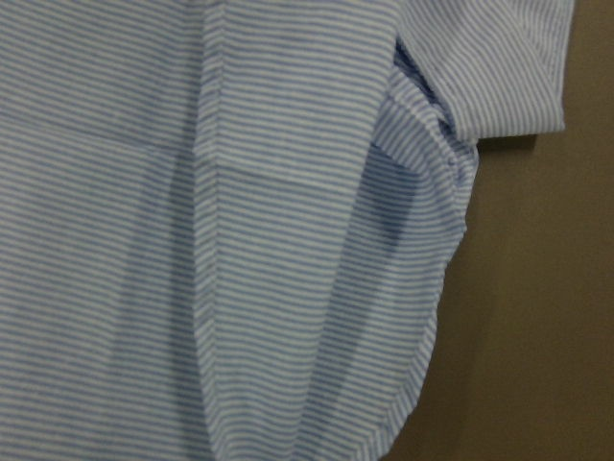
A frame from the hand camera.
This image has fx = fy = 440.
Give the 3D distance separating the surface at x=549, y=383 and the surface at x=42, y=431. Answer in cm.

19 cm

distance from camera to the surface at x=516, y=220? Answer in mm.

183 mm

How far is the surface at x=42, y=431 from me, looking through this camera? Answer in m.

0.14 m

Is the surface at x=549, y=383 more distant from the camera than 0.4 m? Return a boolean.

false

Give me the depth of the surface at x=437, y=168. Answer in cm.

16 cm

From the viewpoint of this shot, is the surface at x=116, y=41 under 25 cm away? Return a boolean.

true

